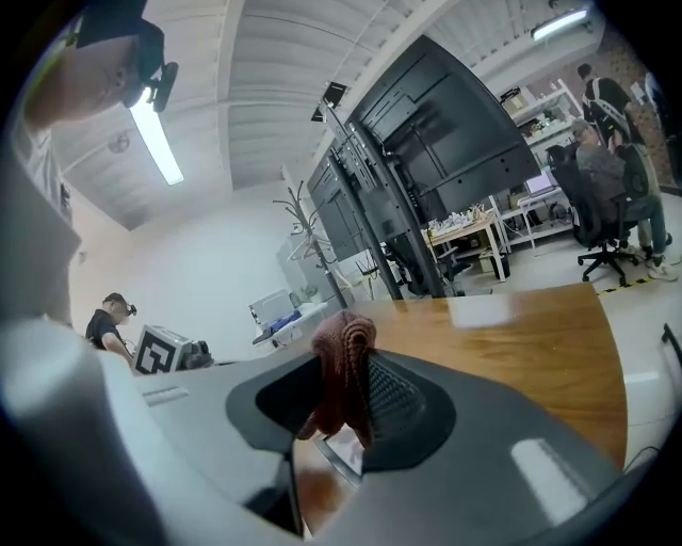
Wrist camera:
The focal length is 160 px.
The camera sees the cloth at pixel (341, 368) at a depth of 4 inches.
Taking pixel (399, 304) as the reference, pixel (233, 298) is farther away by 47 inches.
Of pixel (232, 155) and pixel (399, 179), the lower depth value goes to pixel (399, 179).
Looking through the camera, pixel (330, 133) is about 72 inches away.
